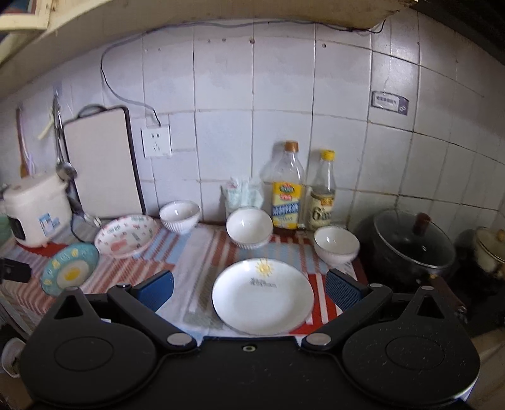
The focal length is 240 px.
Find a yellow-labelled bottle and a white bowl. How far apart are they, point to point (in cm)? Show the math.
Yellow-labelled bottle: pixel (288, 177), depth ≈ 57.6 cm
White bowl: pixel (249, 226), depth ≈ 61.0 cm
Gap in the image plane ≈ 15.8 cm
Depth gap = 61.0 − 57.6 = 3.4 cm
Straight-line distance = √(gap in the image plane² + depth gap²) = √(15.8² + 3.4²) = 16.2 cm
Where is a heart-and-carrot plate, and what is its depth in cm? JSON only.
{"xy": [125, 237], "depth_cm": 62.9}
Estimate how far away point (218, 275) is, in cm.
52.3
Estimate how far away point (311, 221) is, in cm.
61.4
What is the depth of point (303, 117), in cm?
53.1
